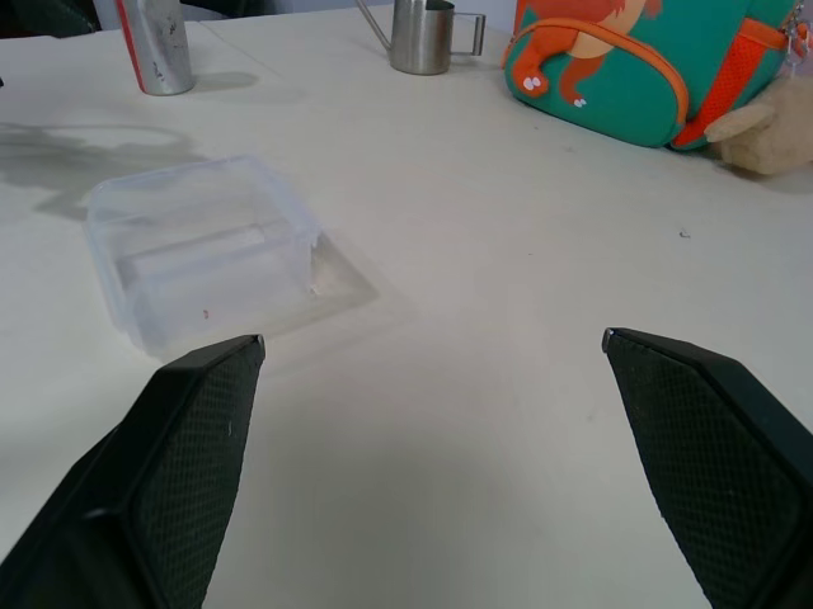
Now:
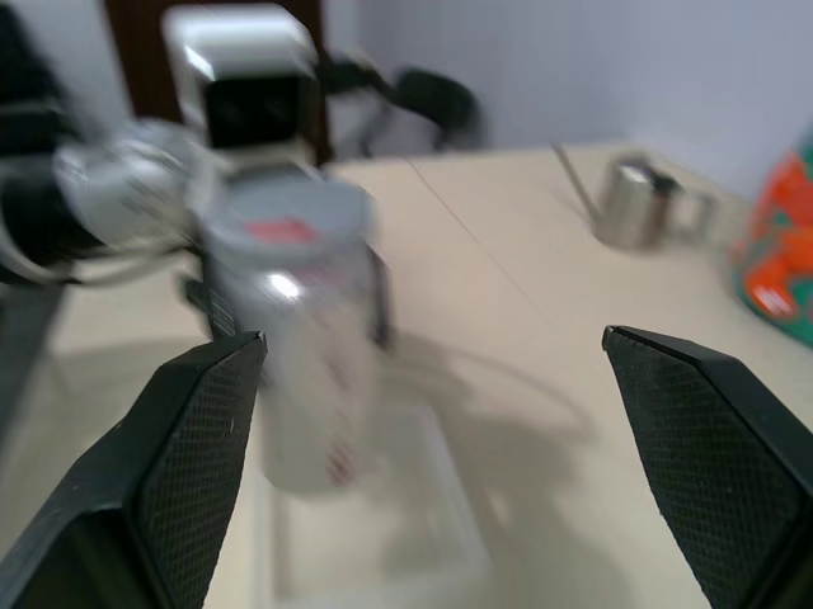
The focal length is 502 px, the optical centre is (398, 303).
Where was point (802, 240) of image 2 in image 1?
[545, 28]
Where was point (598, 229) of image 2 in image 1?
[393, 55]
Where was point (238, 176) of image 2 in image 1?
out of view
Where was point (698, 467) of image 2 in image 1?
on the gripper
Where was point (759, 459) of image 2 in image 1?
on the gripper
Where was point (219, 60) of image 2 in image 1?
out of view
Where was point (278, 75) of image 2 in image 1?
out of view
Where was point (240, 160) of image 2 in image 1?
out of view
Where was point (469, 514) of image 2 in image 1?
[312, 250]
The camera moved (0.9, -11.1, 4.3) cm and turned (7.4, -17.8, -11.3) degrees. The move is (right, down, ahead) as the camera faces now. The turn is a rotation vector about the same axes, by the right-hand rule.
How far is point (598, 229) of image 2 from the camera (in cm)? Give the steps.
In image 1: (393, 55)
Lens distortion: small
Corrected for the turn = (393, 55) rotated by (-7.4, 17.8, 11.3) degrees = (593, 138)
Parallax in y = 138 - 229 = -91 px
Pixels from centre = 138 - 303 = -165 px
Depth = (focal length × move down - pixels from centre × move ahead) / parallax = (502 × (-11.1) - (-165) × 4.3) / (-91) = (-5572.2 - (-709.5)) / (-91) = -4862.7 / (-91) = 53.4 cm
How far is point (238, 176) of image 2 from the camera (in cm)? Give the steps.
In image 1: out of view, so can't triangulate
Estimated depth ≈ 19.5 cm
